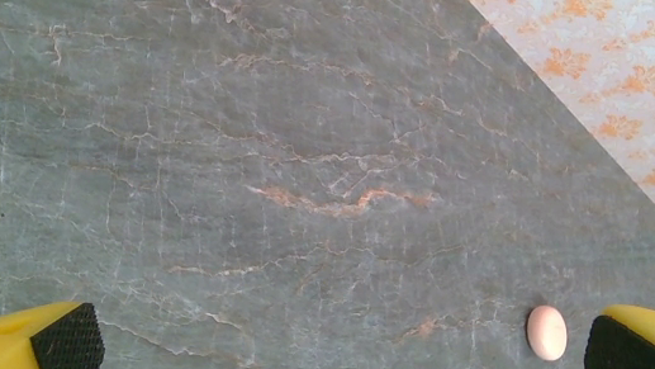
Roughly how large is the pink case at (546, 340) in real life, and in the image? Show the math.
Physical span ≈ 4.9 cm
Endpoints: (546, 306), (546, 360)
Span in the image = 360 - 306 = 54 px
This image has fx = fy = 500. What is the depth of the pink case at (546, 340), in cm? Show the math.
Depth = focal length * physical span / span in the image = 500 * 4.9 / 54 = 45.4 cm
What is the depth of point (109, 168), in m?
0.263
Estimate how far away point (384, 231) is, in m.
0.382
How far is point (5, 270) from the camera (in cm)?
22.4
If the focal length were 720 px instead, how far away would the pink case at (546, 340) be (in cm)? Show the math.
Depth = focal length * physical span / span in the image = 720 * 4.9 / 54 = 65.3 cm
